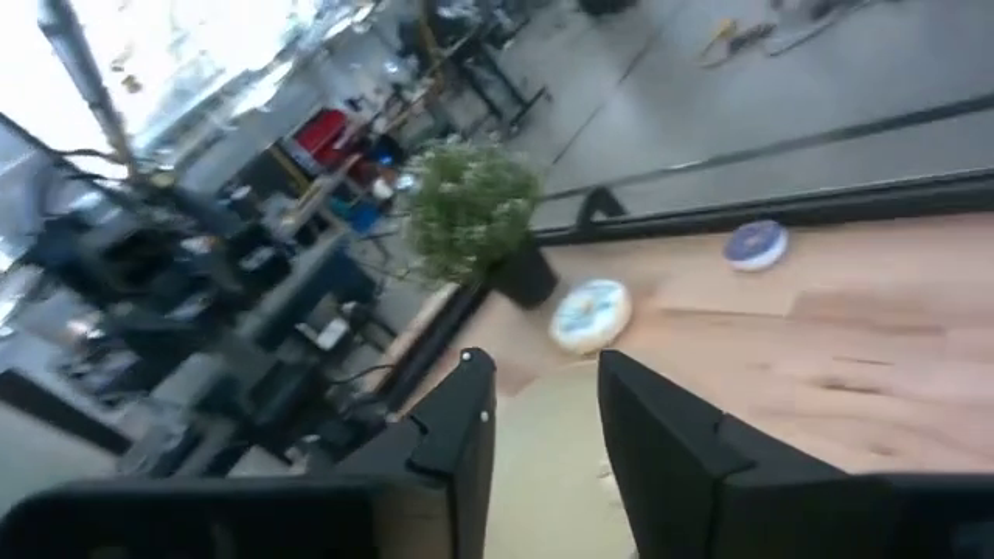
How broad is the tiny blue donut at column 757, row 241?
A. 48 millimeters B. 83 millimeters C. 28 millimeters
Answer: A
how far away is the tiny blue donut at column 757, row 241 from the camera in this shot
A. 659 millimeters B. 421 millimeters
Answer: B
